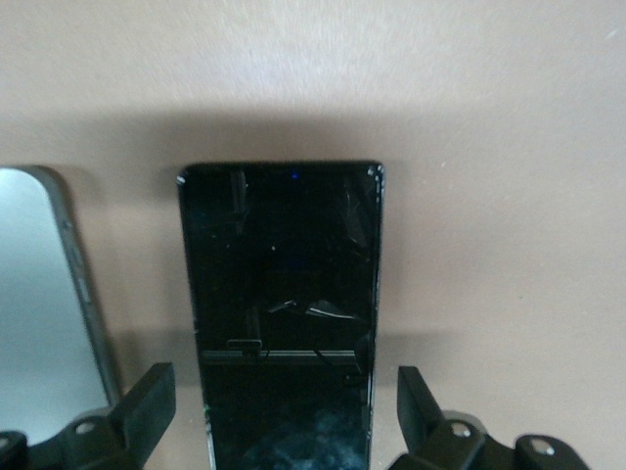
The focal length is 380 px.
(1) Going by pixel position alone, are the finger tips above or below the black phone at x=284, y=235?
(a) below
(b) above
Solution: a
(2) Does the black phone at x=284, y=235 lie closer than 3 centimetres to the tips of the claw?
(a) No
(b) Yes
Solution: a
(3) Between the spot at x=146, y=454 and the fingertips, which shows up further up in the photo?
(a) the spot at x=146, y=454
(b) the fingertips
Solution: b
